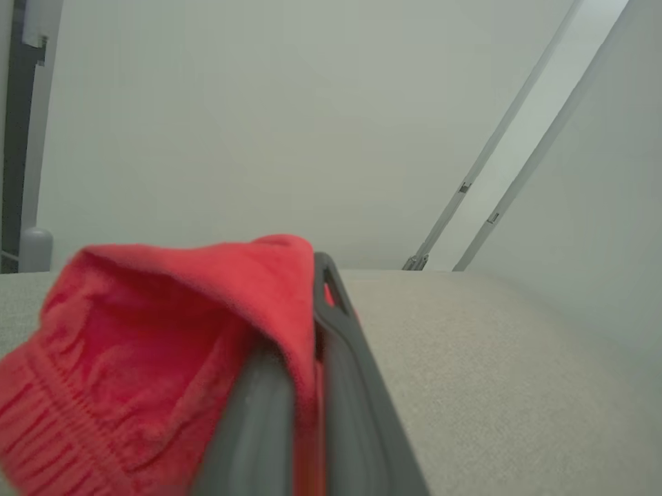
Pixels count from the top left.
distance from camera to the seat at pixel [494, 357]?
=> It's roughly 43.0 centimetres from the lens.
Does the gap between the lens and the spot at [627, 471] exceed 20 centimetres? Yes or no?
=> Yes
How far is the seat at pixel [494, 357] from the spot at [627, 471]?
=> Roughly 16.3 centimetres in a straight line.
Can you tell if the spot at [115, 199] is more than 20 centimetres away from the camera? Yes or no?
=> Yes
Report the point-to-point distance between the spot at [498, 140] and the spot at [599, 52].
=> They're about 30.8 centimetres apart.
